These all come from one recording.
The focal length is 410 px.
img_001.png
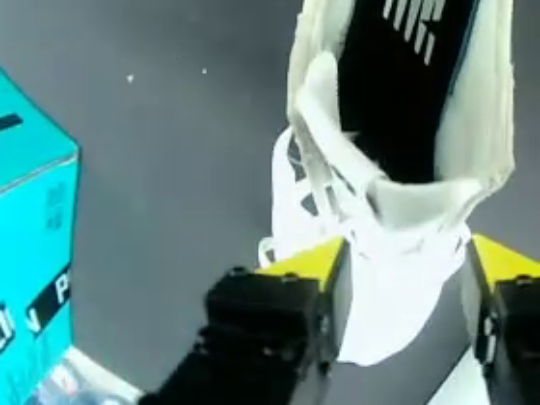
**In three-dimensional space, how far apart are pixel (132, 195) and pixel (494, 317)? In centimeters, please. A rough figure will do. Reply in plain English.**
28 cm or so.

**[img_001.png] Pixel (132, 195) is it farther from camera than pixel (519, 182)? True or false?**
true

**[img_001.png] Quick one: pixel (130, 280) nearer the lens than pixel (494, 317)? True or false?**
false

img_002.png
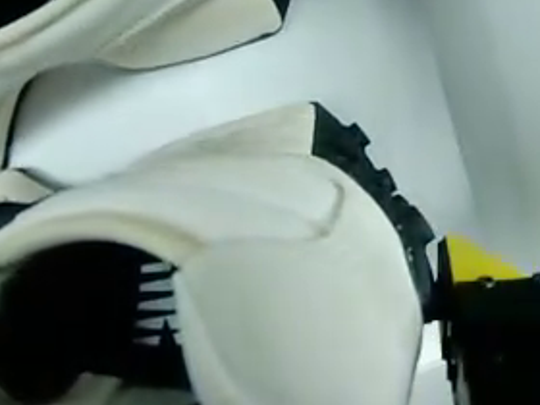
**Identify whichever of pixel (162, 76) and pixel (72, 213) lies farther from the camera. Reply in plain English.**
I think pixel (162, 76).

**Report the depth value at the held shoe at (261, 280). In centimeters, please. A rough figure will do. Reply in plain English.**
Roughly 8 cm.

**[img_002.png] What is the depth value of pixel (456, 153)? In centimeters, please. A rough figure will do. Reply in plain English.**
Its depth is about 16 cm.

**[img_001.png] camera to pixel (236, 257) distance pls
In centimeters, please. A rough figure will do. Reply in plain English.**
Looks like 30 cm.

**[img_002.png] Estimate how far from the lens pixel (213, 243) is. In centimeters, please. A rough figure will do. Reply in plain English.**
Estimated at 8 cm.

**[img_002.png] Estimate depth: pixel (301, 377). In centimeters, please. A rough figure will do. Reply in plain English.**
Depth: 7 cm.

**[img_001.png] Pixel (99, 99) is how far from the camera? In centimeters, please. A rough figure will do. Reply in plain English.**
About 28 cm.

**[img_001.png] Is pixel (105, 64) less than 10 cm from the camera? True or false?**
false

